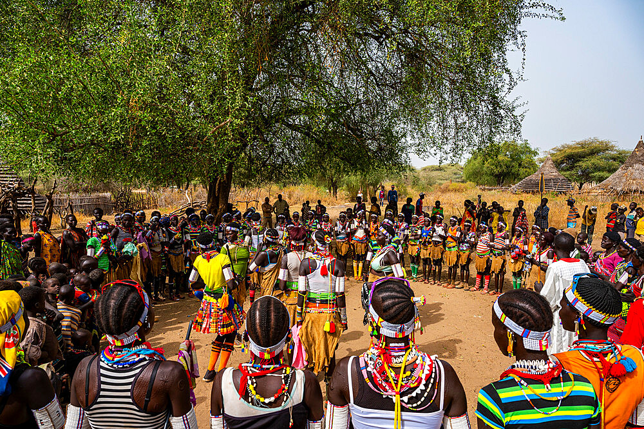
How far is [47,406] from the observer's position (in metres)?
2.58

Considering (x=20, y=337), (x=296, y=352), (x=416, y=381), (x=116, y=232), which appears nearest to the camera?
(x=416, y=381)

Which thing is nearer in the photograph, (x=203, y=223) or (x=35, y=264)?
(x=35, y=264)

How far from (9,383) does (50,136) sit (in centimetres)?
989

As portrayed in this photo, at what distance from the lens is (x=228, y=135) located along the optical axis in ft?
35.2

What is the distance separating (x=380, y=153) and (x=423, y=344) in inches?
355

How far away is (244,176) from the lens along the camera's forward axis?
1700 centimetres

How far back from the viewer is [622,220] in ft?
43.9

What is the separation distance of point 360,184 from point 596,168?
37.8 metres

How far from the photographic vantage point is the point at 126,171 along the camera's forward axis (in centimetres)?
1150

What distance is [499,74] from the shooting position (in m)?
12.6

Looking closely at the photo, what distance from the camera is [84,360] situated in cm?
238

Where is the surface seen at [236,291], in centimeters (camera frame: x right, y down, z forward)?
(-136, 121, 619)

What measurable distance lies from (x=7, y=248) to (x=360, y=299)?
718cm

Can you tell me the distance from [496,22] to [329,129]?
6318 millimetres

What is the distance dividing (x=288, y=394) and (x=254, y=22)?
1179 cm

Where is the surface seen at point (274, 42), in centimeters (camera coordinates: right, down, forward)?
(-152, -553, 1258)

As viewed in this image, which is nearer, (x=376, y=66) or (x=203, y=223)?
(x=203, y=223)

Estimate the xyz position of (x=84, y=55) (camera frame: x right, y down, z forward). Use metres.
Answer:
(-6.94, -4.66, 11.44)

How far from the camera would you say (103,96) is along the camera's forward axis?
34.4 feet

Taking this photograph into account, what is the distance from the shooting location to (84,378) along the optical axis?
2318 mm

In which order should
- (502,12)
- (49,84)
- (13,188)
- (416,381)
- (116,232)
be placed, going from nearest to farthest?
(416,381) → (116,232) → (49,84) → (502,12) → (13,188)
